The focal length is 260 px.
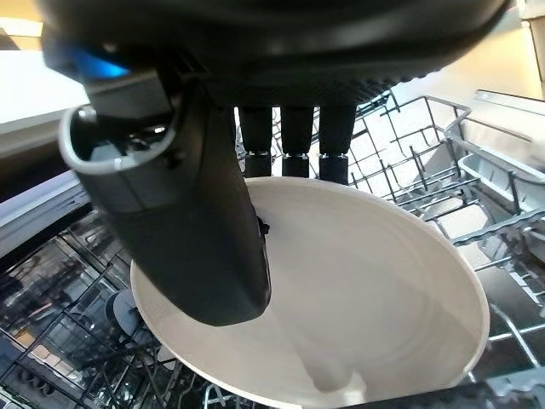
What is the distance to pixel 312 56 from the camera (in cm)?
5.6

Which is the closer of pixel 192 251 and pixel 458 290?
pixel 192 251

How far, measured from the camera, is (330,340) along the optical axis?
0.18m

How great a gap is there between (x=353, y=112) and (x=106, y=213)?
3.97 inches

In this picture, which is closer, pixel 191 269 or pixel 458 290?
pixel 191 269

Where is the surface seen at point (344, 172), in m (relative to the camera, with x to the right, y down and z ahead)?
(0.035, -0.019, 0.125)

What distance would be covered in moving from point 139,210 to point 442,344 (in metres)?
0.16

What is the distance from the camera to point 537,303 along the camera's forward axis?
0.728ft

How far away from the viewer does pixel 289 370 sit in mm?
199

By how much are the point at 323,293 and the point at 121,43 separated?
0.497 feet

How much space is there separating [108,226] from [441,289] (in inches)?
5.48

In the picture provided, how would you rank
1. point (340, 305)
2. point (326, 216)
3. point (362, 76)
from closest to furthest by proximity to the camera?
point (362, 76)
point (326, 216)
point (340, 305)

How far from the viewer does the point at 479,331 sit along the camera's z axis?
113 millimetres

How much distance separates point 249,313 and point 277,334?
0.11 m

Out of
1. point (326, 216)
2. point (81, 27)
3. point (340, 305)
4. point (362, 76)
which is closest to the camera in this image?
point (81, 27)

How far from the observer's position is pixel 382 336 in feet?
0.55

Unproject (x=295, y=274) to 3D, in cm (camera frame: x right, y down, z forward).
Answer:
(1.4, 3.6, 14.9)

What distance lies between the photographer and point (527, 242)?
0.24 m

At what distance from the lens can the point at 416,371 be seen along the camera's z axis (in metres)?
0.15

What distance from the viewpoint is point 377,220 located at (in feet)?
0.33

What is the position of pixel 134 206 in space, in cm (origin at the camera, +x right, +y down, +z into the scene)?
(-3.2, -0.1, 6.0)

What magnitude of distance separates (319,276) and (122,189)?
0.12 m

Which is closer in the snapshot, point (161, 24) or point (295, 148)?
point (161, 24)
